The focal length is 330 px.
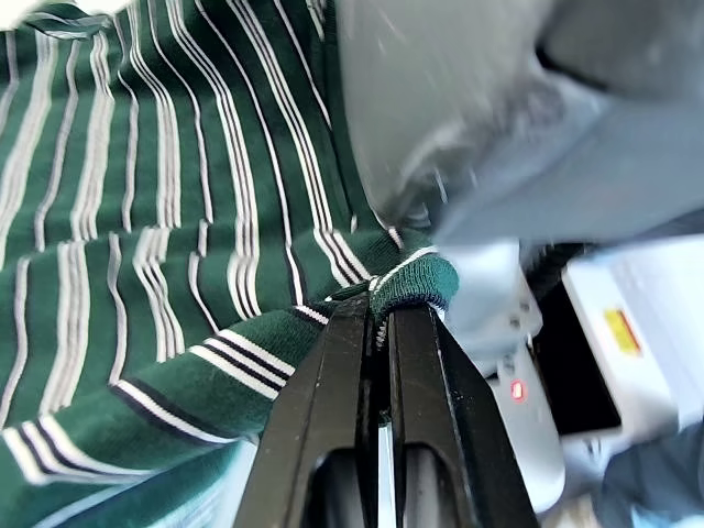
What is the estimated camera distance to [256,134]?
17.4 cm

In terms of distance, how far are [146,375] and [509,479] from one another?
86mm

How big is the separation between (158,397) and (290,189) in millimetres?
105

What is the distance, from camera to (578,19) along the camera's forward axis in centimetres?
9.4

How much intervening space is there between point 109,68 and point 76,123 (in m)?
0.045

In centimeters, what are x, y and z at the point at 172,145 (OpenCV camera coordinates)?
(-10.6, -7.5, 18.3)

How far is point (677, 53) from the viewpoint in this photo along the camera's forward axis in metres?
0.095

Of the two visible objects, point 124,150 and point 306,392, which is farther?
point 124,150

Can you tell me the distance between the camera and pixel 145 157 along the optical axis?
18.0 cm

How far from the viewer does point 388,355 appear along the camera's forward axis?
0.072 metres

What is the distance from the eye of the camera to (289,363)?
0.283 ft

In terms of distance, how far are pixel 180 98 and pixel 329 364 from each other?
0.205 metres

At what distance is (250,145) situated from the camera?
172 millimetres

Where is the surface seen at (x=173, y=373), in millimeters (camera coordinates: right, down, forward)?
(-49, 23, 84)

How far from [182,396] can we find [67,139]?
20.0cm

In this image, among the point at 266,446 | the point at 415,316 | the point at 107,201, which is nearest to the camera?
the point at 266,446

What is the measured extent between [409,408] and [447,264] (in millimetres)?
48

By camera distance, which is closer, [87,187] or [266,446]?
[266,446]

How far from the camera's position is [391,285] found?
8.3cm

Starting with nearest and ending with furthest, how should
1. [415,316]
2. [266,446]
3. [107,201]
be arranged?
[266,446], [415,316], [107,201]

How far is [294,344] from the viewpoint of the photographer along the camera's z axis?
0.289 ft

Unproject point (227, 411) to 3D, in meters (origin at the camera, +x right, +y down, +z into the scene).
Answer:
(-0.034, 0.032, 0.083)

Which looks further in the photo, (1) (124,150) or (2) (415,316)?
(1) (124,150)
